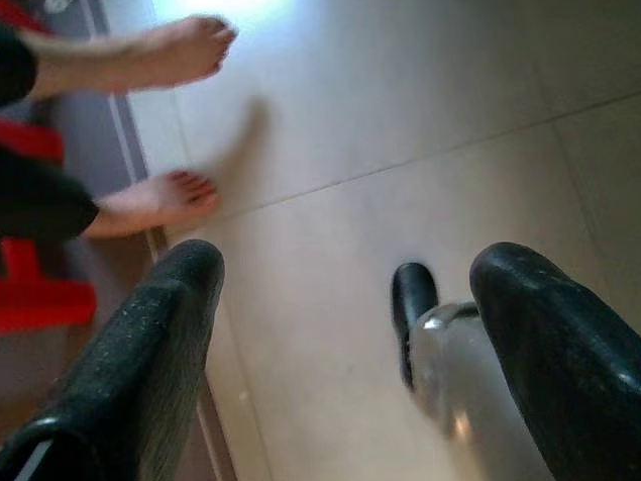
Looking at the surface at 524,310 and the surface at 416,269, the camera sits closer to the surface at 524,310.
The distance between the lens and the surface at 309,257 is 64 centimeters.
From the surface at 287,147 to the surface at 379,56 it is 20 centimeters.
